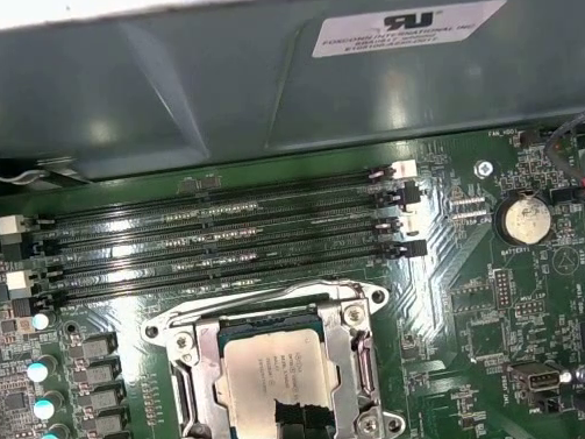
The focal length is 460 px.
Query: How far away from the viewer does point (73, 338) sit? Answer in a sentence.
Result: It's about 0.182 m away.
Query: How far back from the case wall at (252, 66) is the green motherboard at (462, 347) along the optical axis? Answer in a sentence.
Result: The green motherboard at (462, 347) is farther by 0.112 m.
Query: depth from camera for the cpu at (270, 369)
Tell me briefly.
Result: Approximately 0.183 m.
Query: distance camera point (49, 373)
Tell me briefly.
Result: Approximately 0.177 m.
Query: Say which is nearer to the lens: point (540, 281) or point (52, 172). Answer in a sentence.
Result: It looks like point (52, 172) is nearer.
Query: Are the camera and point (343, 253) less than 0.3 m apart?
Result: yes
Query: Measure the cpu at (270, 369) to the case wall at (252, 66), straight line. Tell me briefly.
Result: Best guess: 0.130 m.
